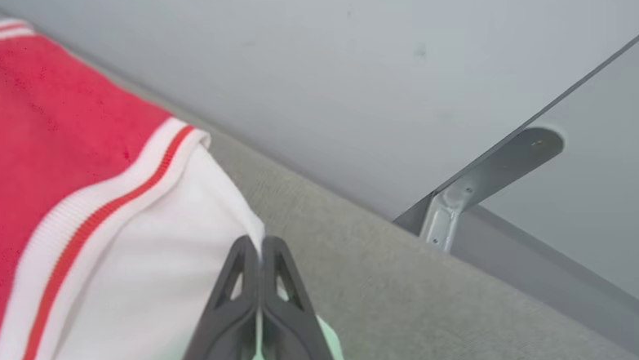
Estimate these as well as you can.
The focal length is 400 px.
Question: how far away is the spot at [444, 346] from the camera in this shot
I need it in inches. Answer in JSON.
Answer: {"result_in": 8.1}

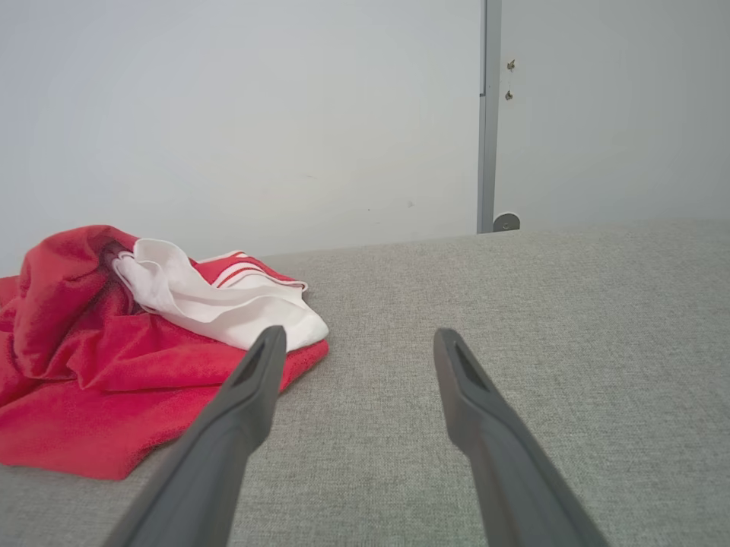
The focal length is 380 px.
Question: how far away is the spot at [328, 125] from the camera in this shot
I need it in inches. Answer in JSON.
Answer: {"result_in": 21.4}

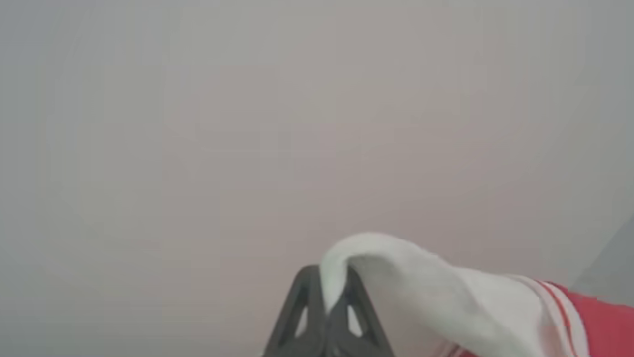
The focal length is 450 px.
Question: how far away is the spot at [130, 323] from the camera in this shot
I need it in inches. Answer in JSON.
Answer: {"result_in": 17.0}

